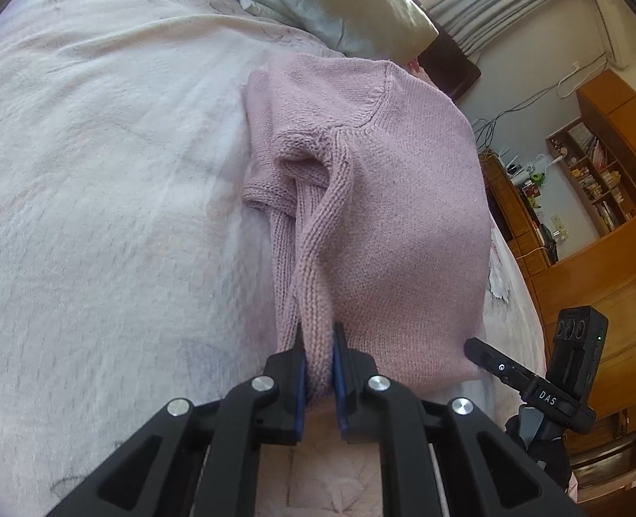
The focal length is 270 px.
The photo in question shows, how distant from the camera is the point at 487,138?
6.111ft

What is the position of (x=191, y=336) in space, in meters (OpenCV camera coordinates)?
(-0.049, 0.030, 0.095)

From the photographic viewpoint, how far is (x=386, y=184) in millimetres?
146

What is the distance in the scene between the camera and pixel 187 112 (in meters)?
0.144

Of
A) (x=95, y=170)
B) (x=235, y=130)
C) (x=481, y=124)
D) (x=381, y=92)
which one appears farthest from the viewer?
(x=481, y=124)

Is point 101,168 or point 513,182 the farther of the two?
point 513,182

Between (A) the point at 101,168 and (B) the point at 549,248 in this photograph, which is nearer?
(A) the point at 101,168

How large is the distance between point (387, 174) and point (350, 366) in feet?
0.364

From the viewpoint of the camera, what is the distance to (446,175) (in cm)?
18.6

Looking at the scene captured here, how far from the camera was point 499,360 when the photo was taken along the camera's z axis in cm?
17.1

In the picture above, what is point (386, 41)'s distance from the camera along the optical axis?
1.745 feet

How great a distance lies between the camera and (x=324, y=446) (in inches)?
4.30

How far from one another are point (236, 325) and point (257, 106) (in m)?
0.158

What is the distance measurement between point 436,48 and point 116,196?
6.094ft

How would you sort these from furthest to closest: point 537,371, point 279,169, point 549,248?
point 549,248
point 537,371
point 279,169

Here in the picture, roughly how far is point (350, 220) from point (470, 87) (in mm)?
2036

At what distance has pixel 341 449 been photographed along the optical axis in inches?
4.50

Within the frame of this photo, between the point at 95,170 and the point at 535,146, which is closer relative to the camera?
the point at 95,170

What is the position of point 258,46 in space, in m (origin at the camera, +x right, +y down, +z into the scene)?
(-0.071, -0.257, 0.249)

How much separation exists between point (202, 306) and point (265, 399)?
0.052m

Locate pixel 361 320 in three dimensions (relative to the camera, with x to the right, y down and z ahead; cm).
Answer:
(2.1, 2.9, 12.4)

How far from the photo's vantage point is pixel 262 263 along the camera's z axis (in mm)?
133
